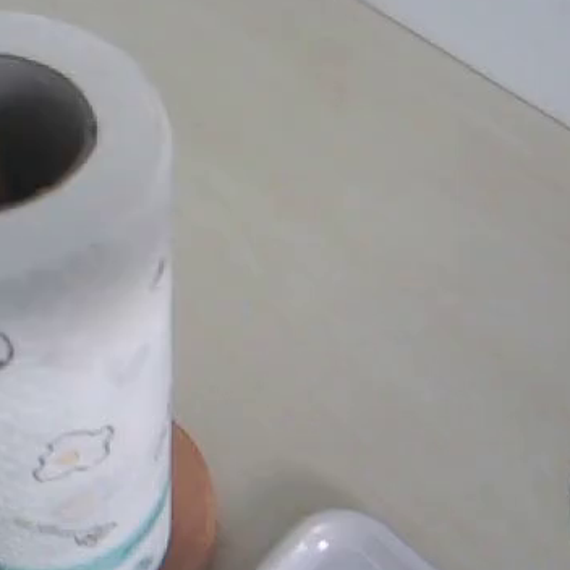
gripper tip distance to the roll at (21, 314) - 5.1 centimetres
